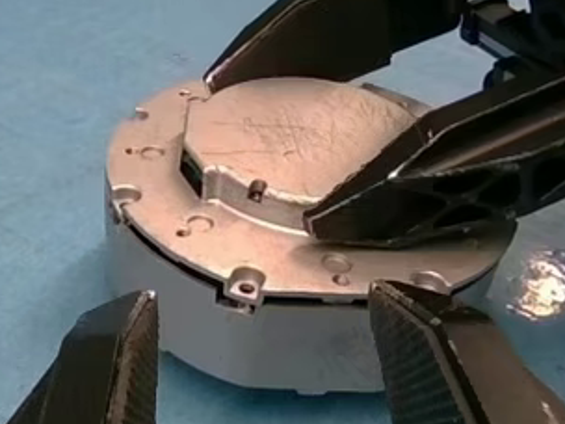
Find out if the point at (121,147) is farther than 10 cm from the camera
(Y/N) Y
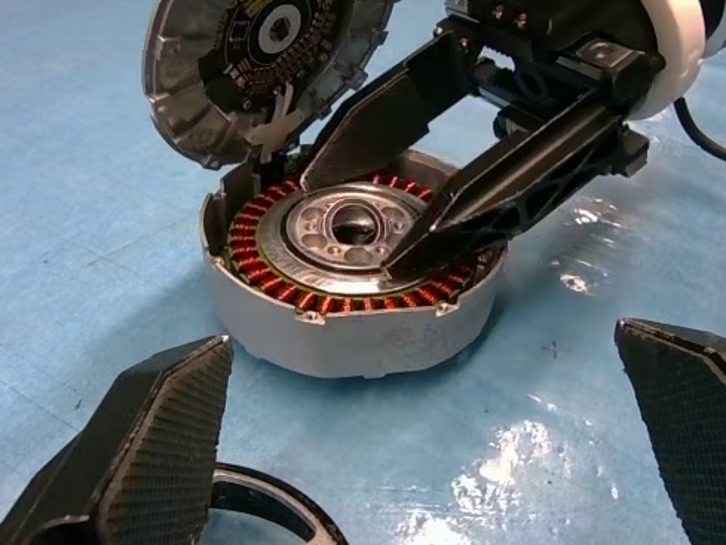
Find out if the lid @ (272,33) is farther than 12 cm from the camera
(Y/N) Y
